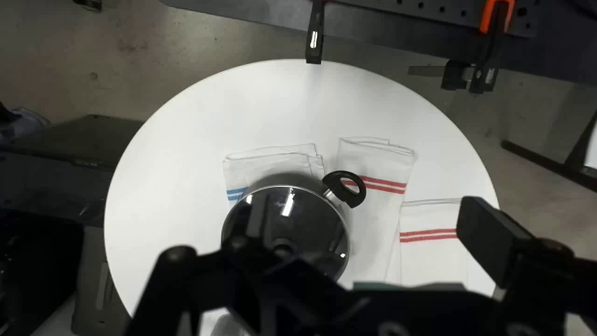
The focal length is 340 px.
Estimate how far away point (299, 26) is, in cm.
48.1
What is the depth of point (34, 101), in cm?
162.2
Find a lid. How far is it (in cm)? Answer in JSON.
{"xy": [303, 224], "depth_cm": 69.1}
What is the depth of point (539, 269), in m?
0.097
